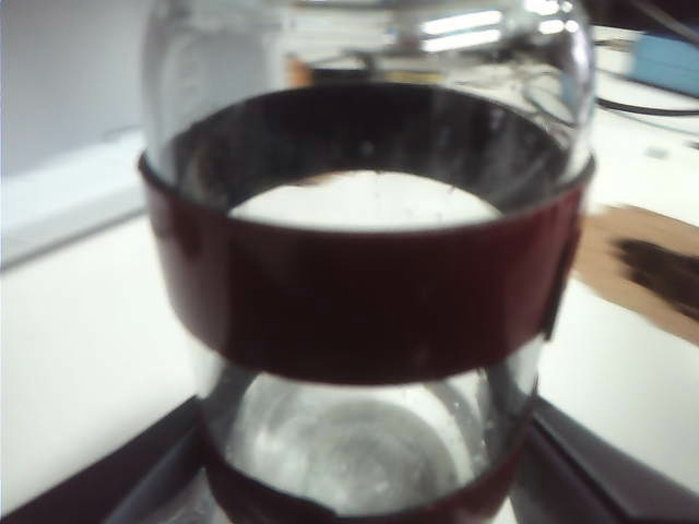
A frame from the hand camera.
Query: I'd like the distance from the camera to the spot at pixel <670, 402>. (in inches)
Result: 6.9in.
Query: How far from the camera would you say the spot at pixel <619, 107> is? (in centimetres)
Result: 38.1cm.
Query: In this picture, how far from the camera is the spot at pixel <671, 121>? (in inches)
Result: 14.4in.
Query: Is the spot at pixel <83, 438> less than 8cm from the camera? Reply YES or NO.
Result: NO.
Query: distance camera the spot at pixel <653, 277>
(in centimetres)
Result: 22.6cm.
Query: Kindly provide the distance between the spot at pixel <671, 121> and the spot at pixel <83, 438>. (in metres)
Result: 0.411m.
